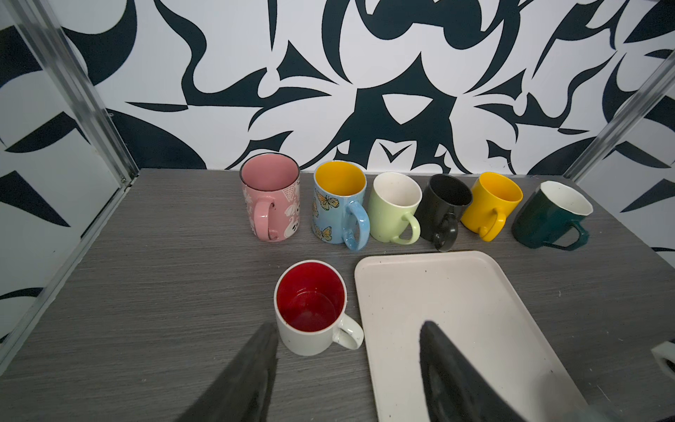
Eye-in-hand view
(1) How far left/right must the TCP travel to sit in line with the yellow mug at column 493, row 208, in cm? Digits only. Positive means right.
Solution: 27.3
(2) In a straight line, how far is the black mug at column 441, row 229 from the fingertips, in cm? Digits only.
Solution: 37.3
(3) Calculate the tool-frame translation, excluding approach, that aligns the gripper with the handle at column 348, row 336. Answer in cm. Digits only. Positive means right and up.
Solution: 0.4, -17.0
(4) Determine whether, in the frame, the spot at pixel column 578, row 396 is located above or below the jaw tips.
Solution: below
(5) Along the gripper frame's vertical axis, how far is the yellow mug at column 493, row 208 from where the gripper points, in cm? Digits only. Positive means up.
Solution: -11.7
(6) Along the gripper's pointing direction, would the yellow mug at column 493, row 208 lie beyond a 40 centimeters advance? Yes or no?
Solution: no
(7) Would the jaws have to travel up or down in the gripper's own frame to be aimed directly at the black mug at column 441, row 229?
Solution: down
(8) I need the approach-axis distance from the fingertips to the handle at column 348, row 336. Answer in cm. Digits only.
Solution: 12.1
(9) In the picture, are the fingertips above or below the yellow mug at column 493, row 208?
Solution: below
